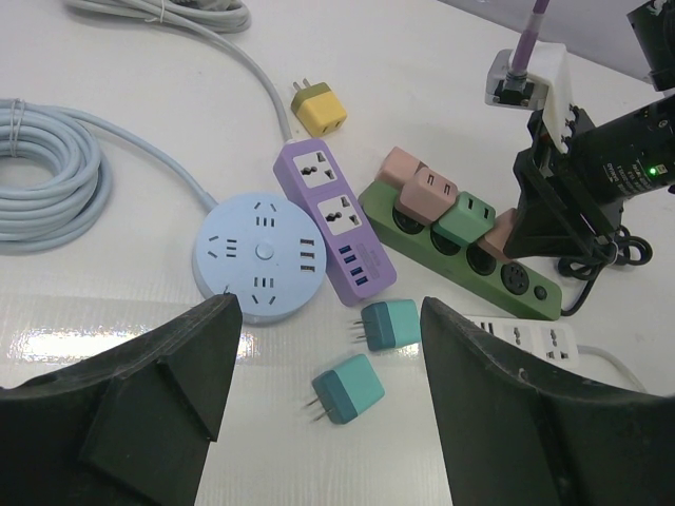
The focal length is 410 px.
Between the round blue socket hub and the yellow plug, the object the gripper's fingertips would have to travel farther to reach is the yellow plug.
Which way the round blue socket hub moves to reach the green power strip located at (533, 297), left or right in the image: right.
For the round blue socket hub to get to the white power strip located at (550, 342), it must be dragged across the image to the right.
